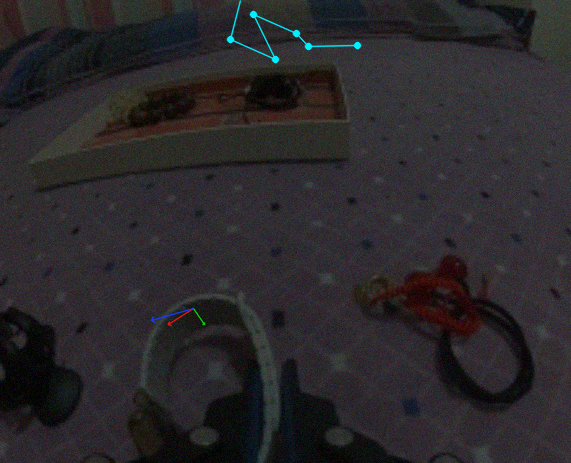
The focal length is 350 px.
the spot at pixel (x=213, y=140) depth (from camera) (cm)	28.6
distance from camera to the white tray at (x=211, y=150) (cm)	29.3
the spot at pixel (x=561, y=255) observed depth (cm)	18.0
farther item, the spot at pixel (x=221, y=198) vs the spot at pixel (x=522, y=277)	spot at pixel (x=221, y=198)
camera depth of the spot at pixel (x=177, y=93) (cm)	46.3
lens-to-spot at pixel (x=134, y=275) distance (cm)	19.6
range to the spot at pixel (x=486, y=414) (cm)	11.0
